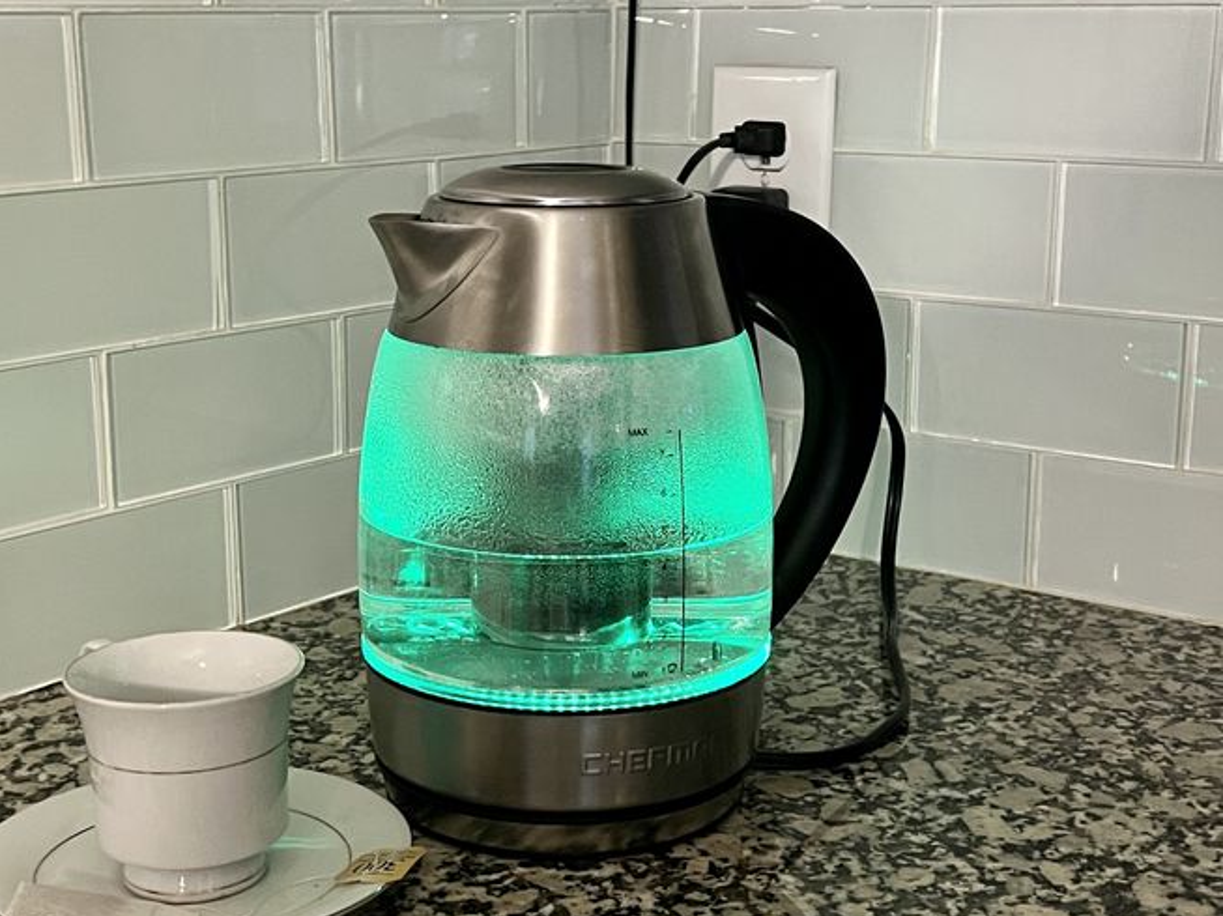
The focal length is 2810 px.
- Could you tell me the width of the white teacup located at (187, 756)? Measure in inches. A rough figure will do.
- 3 inches.
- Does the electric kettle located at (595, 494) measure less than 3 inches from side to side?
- No.
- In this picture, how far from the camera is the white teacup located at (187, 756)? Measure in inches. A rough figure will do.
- 35 inches.
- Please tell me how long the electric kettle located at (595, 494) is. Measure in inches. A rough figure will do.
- 9 inches.
